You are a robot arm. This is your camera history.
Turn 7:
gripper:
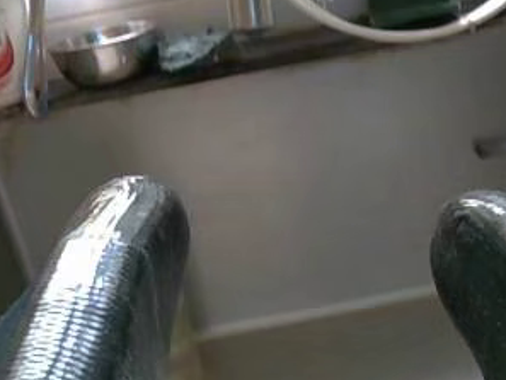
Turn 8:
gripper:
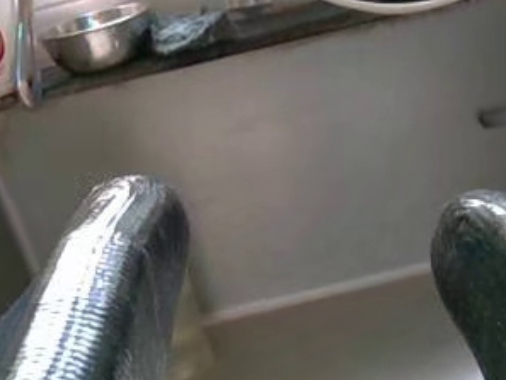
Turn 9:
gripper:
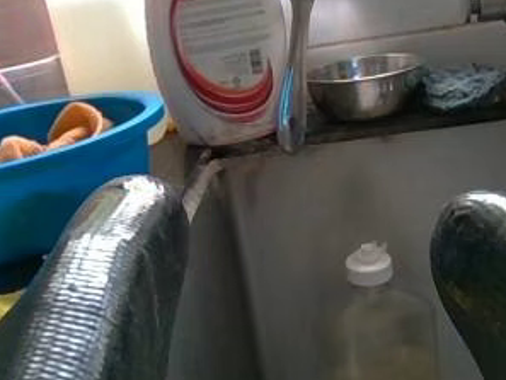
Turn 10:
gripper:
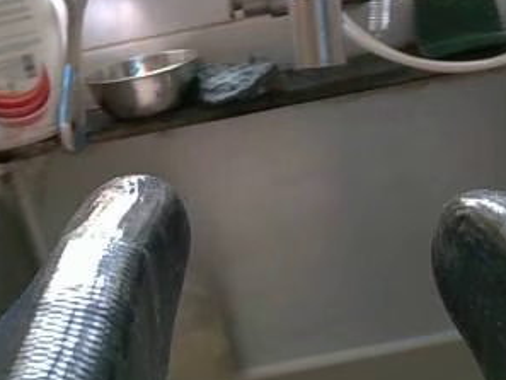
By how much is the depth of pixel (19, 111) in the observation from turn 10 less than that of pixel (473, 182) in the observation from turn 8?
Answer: 77 millimetres
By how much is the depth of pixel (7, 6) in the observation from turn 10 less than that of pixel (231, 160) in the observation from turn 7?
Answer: 76 millimetres
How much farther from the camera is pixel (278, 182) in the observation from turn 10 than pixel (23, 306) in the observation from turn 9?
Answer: 446 millimetres
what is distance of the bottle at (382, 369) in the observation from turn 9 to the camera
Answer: 461 millimetres
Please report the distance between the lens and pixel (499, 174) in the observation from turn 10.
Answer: 515 millimetres
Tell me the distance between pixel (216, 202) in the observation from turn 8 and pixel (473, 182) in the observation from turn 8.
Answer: 211 millimetres
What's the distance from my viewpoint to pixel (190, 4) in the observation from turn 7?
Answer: 540 millimetres
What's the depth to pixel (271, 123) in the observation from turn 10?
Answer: 493 millimetres
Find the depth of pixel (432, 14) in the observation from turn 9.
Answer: 498 millimetres
